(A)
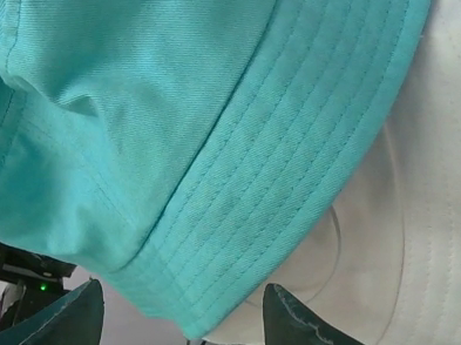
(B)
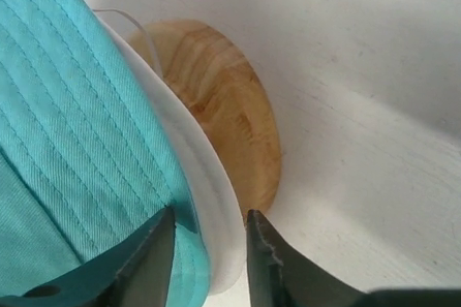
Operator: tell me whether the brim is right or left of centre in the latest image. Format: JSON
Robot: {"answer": "left"}
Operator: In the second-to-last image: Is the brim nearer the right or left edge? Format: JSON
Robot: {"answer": "right"}
